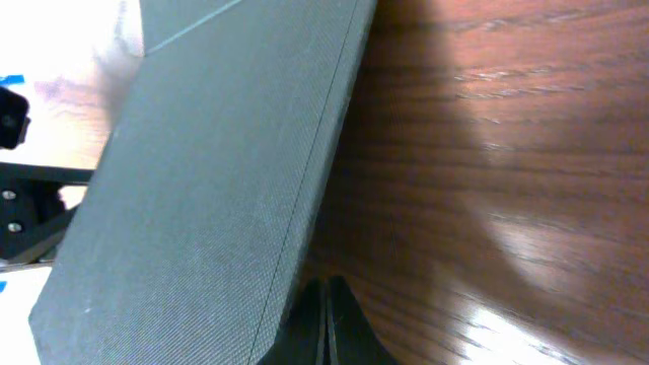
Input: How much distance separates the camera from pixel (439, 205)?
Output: 3.7 inches.
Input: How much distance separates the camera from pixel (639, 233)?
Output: 2.6 inches.
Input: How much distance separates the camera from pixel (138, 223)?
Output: 5.5 inches.
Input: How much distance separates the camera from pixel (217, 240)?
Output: 3.8 inches.
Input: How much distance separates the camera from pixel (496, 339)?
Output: 3.5 inches.
